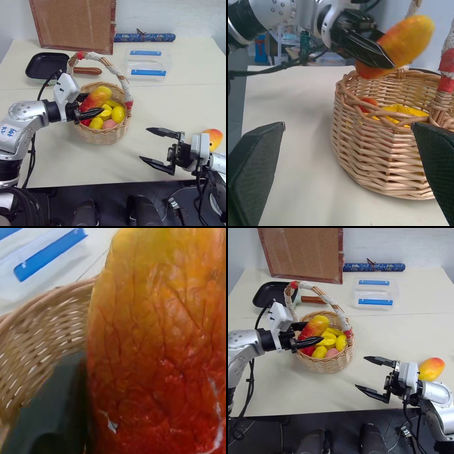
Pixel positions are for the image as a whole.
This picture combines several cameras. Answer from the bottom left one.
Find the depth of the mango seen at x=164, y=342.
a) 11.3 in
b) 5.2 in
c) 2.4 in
c
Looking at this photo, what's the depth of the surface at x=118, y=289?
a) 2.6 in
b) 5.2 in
a
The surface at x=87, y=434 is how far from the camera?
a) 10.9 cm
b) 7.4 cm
b
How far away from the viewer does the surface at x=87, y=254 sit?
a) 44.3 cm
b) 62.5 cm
a
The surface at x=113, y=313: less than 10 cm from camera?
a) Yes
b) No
a
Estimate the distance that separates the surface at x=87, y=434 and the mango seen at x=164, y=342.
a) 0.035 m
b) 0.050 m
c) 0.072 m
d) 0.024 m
a
